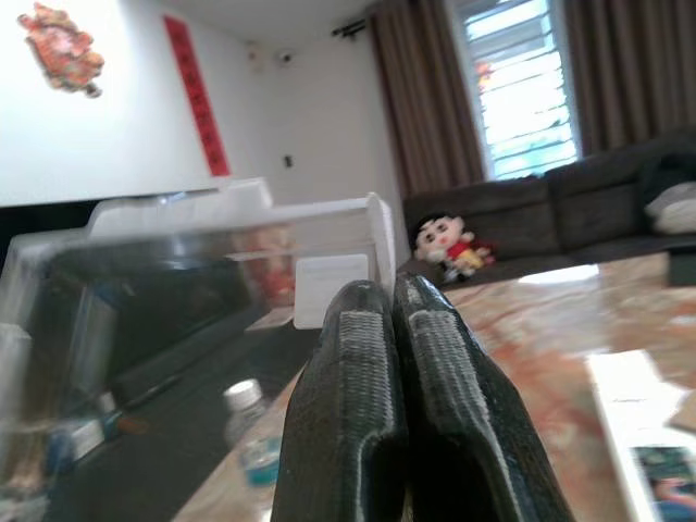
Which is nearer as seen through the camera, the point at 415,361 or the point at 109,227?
the point at 415,361

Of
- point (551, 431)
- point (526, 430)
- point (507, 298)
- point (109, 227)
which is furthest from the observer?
point (507, 298)

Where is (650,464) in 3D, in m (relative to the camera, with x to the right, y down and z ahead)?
(0.220, 0.152, 0.323)

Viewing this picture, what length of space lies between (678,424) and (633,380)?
0.240 ft

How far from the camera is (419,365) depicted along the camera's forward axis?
6.3 centimetres

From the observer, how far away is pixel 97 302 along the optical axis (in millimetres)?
131

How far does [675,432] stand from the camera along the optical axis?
1.154 ft

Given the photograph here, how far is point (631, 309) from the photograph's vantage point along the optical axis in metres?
0.68

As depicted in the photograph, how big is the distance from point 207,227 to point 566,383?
1.655 ft

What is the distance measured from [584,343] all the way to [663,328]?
0.10m

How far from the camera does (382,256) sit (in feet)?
0.35

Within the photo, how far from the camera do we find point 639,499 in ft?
0.97

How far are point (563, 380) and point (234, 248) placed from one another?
0.51 metres

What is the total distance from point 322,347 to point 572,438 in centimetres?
44.3

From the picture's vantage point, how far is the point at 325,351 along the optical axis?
6.4 centimetres

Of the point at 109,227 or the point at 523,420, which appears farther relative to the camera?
the point at 109,227

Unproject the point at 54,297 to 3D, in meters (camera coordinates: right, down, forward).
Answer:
(-0.085, 0.011, 0.126)

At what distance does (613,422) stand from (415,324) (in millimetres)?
396

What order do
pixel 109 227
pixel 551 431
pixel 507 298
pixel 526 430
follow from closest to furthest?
1. pixel 526 430
2. pixel 109 227
3. pixel 551 431
4. pixel 507 298

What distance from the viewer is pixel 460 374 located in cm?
6.0

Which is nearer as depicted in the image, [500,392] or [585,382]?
[500,392]

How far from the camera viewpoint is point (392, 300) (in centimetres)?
8.4

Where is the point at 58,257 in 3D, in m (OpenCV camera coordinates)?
(-0.084, -0.001, 0.126)
